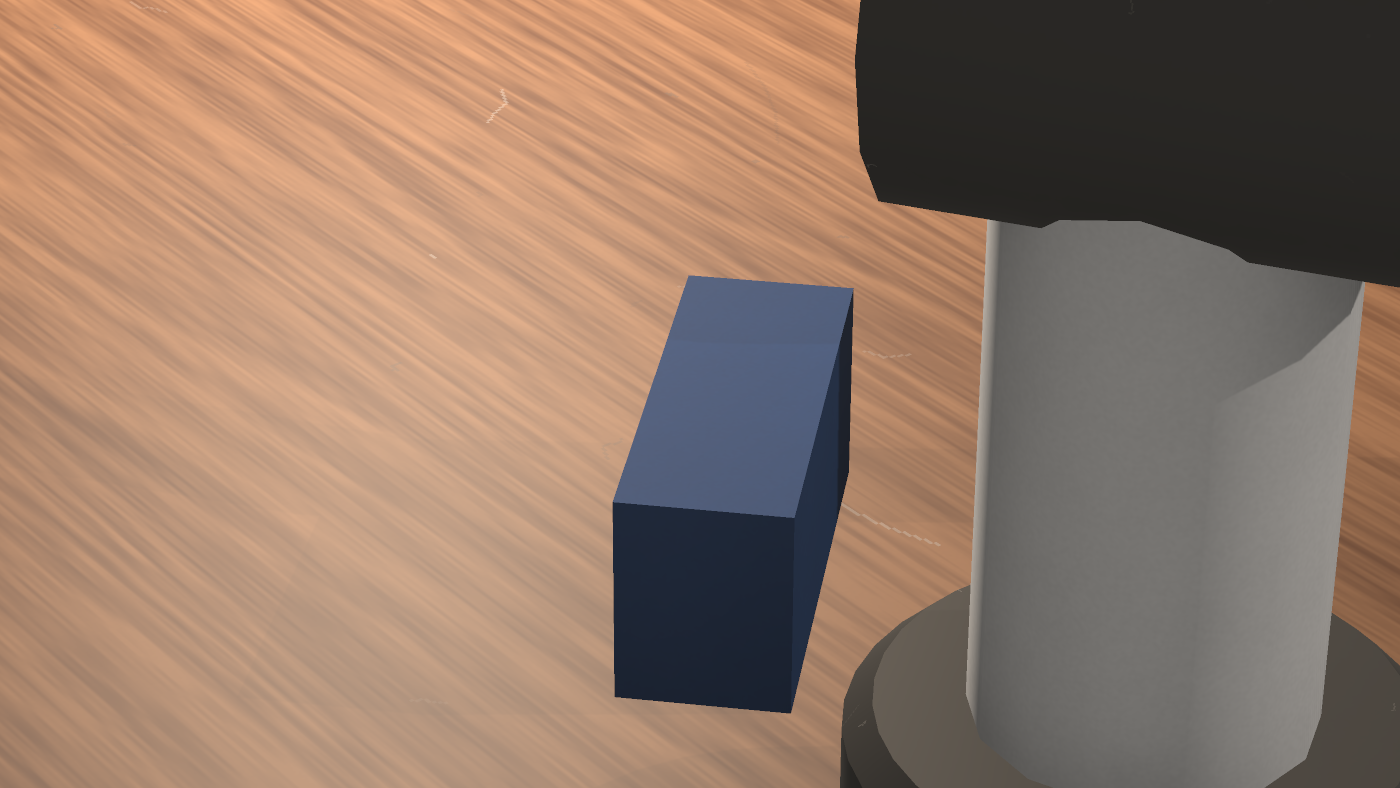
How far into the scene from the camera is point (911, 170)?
18.17 inches

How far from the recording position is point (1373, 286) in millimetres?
691

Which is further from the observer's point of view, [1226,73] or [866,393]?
[866,393]

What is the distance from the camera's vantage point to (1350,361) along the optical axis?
0.483 meters

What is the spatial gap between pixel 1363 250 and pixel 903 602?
169mm

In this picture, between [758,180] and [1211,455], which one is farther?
[758,180]

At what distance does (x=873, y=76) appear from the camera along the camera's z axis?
0.452 meters

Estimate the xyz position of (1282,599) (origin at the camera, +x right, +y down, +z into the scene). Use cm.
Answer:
(7.3, 2.6, 48.8)

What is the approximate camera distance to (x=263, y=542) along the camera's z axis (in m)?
0.618

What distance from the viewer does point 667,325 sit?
0.678 metres

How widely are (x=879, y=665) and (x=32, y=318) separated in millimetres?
213

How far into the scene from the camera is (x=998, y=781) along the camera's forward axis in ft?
1.654

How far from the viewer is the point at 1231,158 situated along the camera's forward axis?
0.443 m

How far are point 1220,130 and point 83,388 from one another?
27.4 cm

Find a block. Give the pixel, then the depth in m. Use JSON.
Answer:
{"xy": [733, 495], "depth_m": 0.565}

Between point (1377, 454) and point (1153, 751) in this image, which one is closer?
point (1153, 751)

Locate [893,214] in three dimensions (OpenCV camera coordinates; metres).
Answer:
(0.035, -0.033, 0.714)

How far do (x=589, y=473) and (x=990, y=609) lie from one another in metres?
0.146
